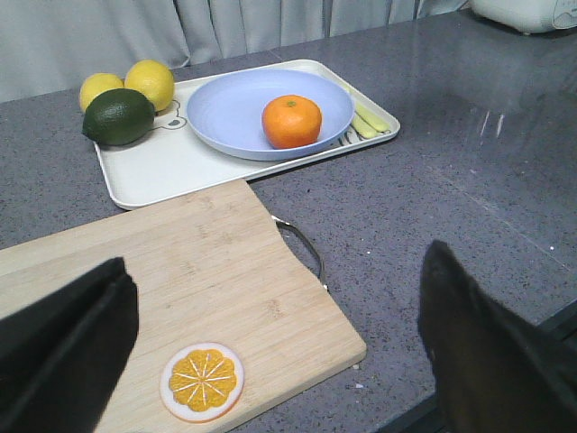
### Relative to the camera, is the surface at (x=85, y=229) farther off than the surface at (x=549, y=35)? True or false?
False.

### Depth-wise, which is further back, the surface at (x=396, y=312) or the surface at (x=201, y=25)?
surface at (x=201, y=25)

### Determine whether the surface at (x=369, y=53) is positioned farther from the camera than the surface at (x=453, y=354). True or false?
True.

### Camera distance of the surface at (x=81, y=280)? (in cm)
8.6

